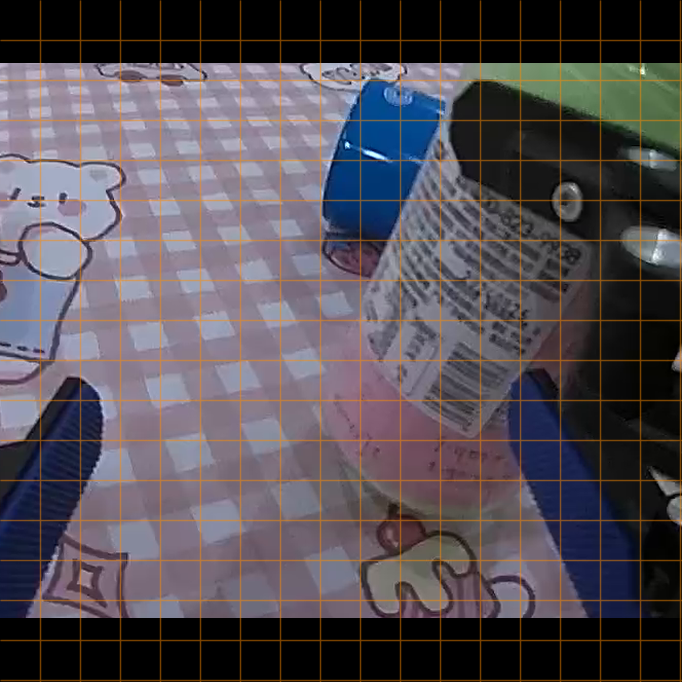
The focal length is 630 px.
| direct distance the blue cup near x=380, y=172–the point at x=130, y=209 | 10.8 cm |
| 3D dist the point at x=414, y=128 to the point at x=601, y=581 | 19.2 cm |
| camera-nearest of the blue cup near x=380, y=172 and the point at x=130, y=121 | the blue cup near x=380, y=172 |
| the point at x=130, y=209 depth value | 25.8 cm |
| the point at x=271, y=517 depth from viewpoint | 17.7 cm |
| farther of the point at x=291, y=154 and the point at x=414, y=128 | the point at x=291, y=154 |
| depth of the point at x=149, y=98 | 33.3 cm |
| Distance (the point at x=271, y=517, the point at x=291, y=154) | 20.5 cm |
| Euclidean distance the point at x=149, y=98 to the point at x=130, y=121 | 3.2 cm |
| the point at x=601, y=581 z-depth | 7.9 cm |
